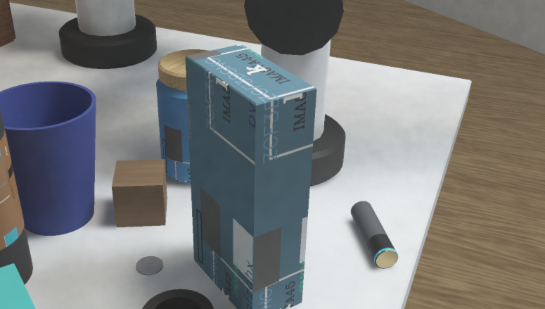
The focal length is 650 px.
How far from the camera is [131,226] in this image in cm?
52.4

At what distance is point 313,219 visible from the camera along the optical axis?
1.772 ft

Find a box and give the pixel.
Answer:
[249, 177]

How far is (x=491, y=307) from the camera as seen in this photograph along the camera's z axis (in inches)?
57.30

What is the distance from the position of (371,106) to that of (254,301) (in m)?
0.362

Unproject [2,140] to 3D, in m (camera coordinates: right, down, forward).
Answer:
(-0.173, -0.009, 0.413)

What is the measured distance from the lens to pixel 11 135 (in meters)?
0.452

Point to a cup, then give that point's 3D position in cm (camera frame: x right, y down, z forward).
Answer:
(52, 153), at (-15.9, 0.0, 46.6)

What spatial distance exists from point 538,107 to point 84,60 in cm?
197.5

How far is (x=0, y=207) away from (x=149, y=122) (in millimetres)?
272

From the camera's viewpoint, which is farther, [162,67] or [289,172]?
[162,67]

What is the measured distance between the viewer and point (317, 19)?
0.504 meters

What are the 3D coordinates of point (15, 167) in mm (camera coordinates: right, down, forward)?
(-188, 9, 471)

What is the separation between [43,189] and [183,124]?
0.126 meters

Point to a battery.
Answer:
[374,235]

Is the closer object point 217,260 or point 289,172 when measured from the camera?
point 289,172

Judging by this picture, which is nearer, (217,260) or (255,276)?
(255,276)

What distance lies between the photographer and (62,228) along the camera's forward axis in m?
0.510

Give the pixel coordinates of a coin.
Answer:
(149, 265)

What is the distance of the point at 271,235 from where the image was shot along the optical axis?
0.404m

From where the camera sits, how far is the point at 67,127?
461mm
